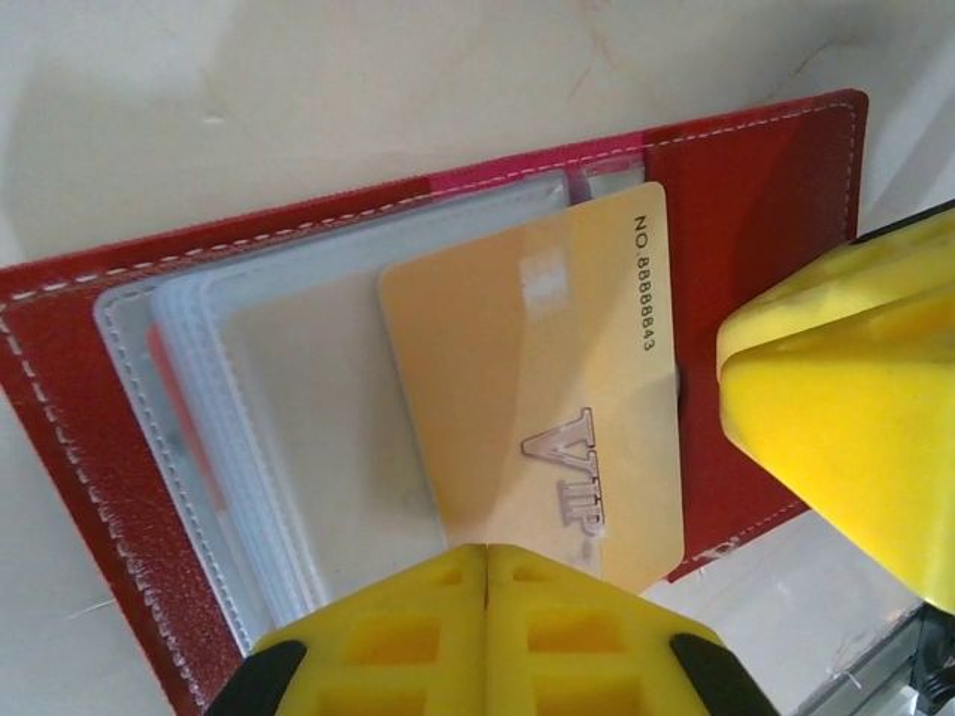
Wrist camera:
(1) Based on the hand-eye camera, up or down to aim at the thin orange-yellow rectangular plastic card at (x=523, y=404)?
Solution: The answer is up.
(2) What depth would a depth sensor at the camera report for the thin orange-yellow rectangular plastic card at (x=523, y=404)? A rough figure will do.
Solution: About 10 centimetres.
